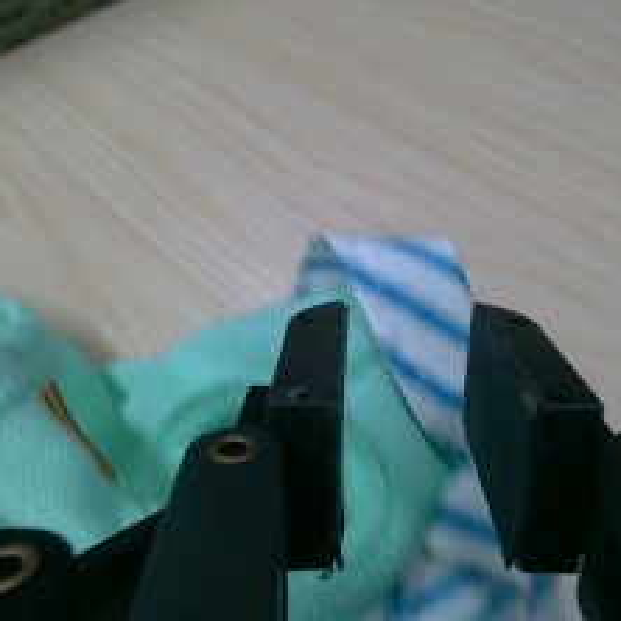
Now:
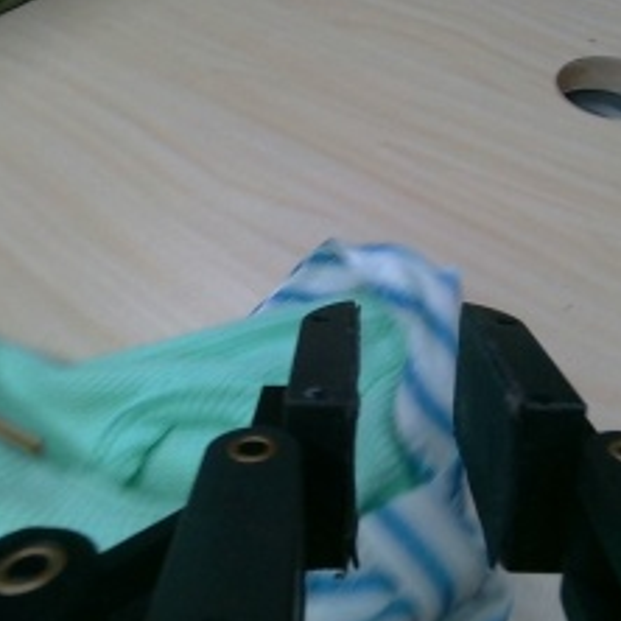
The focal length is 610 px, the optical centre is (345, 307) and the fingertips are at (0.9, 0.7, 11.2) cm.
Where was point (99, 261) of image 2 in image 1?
[204, 230]
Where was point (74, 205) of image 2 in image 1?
[181, 178]
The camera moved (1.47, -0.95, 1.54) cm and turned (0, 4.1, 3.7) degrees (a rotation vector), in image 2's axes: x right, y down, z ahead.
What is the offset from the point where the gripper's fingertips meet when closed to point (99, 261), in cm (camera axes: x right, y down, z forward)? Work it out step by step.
Same point in image 1: (204, 230)
Lens distortion: small
With the camera's turn undone = (204, 230) rotated by (0, -4.1, -3.7) degrees = (152, 239)
Parallax in x = 152 - 99 = 53 px
Pixels from centre = 152 - 345 = -193 px
Depth = (focal length * move right - pixels from centre * move ahead) / parallax = (610 * 1.47 - (-193) * 1.54) / 53 = (896.7 - (-297.22)) / 53 = 1193.92 / 53 = 22.5 cm
Right of the camera = (x - centre x) * depth / focal length = (99 - 345) * 22.5 / 610 = -9.1 cm
Down from the camera = (y - centre y) * depth / focal length = (261 - 307) * 22.5 / 610 = -1.7 cm
From the fingertips = (right, down, depth) - fingertips = (-9.1, -1.7, 22.5) - (0.9, 0.7, 11.2) = (-10.0, -2.4, 11.3) cm
If I closed now, would that point be between the fingertips? no
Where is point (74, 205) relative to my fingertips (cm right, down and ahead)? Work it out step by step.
Same point in image 1: (181, 178)
Lens distortion: small
With the camera's turn undone = (181, 178) rotated by (0, -4.1, -3.7) degrees = (125, 188)
Parallax in x = 125 - 74 = 51 px
Pixels from centre = 125 - 345 = -220 px
Depth = (focal length * move right - pixels from centre * move ahead) / parallax = (610 * 1.47 - (-220) * 1.54) / 51 = (896.7 - (-338.8)) / 51 = 1235.5 / 51 = 24.2 cm
Right of the camera = (x - centre x) * depth / focal length = (74 - 345) * 24.2 / 610 = -10.8 cm
Down from the camera = (y - centre y) * depth / focal length = (205 - 307) * 24.2 / 610 = -4.0 cm
From the fingertips = (right, down, depth) - fingertips = (-10.8, -4.0, 24.2) - (0.9, 0.7, 11.2) = (-11.7, -4.7, 13.0) cm
If I closed now, would that point be between the fingertips? no
